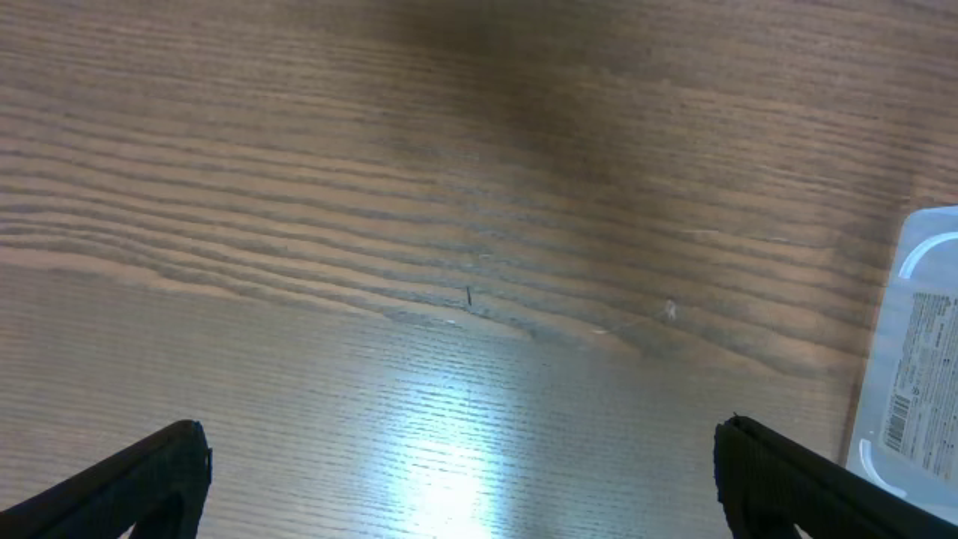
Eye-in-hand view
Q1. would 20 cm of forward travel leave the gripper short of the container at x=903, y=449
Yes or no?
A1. no

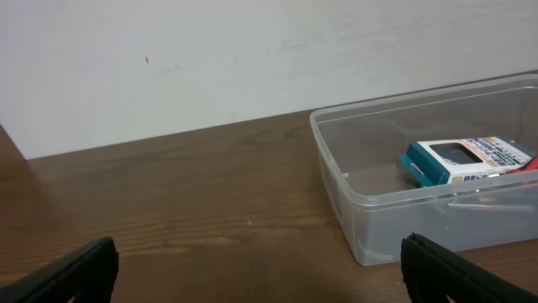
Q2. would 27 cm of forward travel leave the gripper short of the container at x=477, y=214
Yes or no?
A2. no

